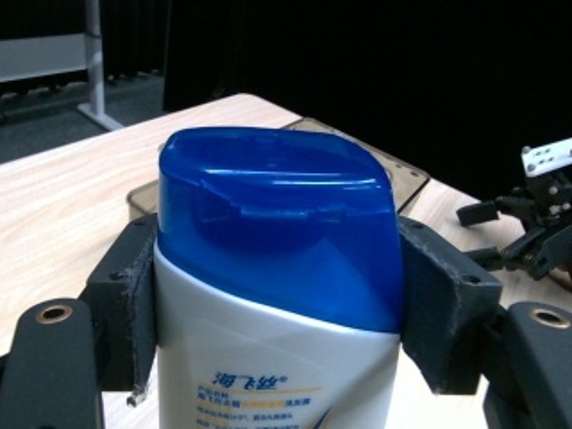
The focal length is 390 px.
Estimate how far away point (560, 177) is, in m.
0.345
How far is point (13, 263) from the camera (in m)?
0.310
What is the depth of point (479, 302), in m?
0.069
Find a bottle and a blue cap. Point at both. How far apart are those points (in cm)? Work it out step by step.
Bottle: pixel (279, 269), depth: about 7.2 cm
Blue cap: pixel (277, 218), depth: about 7.0 cm
Difference across the image: about 0.9 cm
Depth difference = 7.2 - 7.0 = 0.2 cm
Total distance = sqrt(difference across the image^2 + depth difference^2) = sqrt(0.9^2 + 0.2^2) = 0.9 cm
